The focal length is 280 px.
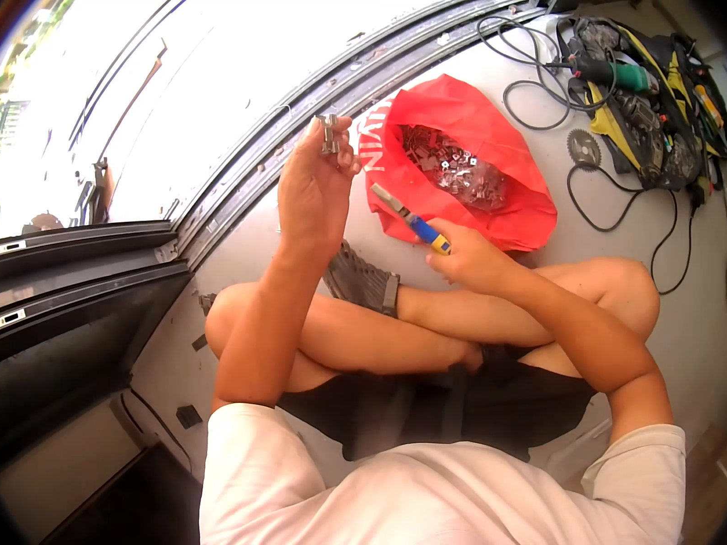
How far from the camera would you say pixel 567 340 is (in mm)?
256

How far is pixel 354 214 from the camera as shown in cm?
55.1

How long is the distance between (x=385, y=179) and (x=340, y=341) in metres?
0.270

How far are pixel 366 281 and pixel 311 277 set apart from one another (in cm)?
20.2

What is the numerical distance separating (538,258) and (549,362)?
228mm

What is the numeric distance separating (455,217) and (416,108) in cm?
19.3

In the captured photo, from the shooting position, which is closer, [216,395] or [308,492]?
[308,492]

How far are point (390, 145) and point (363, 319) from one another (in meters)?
0.285

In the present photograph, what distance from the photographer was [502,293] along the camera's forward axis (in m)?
0.286

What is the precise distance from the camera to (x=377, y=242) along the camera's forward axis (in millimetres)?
559

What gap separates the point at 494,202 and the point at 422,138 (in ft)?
0.621

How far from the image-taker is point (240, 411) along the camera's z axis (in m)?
0.271

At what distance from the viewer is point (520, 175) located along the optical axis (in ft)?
1.333

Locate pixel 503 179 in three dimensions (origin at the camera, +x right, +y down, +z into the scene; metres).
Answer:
(0.263, -0.178, 0.459)

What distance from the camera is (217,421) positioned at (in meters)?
0.263

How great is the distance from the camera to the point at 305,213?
0.248 metres

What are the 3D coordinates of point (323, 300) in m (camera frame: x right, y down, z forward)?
(-0.063, 0.043, 0.433)

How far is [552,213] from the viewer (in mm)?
413

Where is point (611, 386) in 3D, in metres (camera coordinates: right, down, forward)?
(0.298, 0.135, 0.213)
